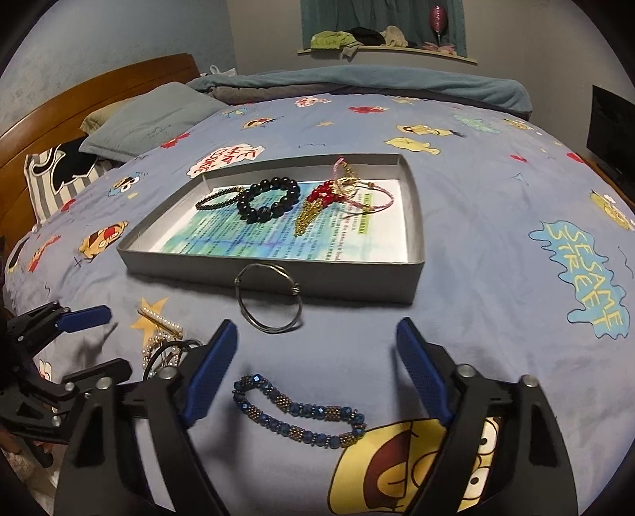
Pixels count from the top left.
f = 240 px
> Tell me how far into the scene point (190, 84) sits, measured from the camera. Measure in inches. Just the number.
41.5
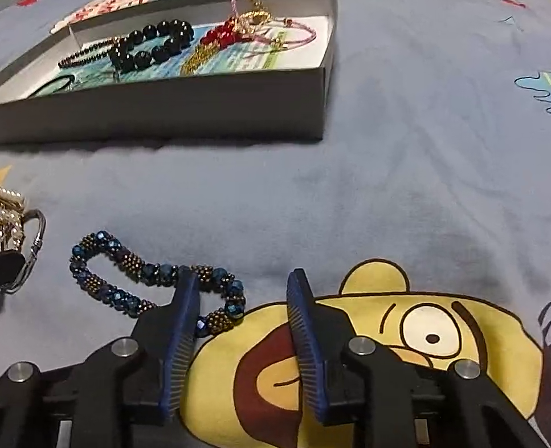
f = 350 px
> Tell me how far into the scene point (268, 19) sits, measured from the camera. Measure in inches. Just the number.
10.5
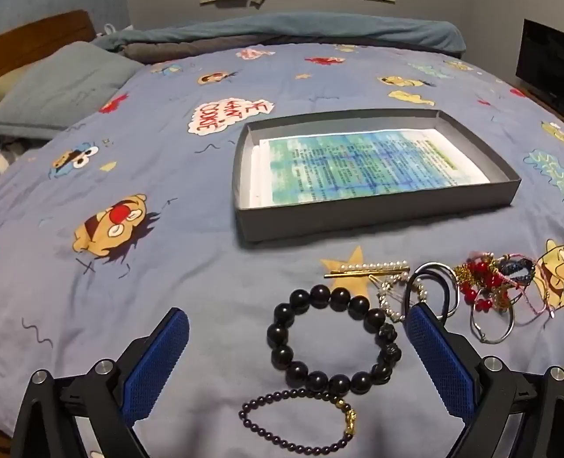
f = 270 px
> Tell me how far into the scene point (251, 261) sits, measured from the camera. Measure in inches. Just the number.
8.5
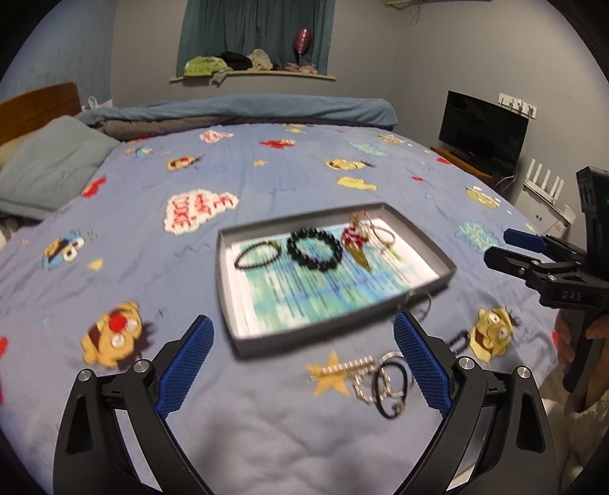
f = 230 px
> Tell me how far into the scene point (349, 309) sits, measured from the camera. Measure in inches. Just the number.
10.4
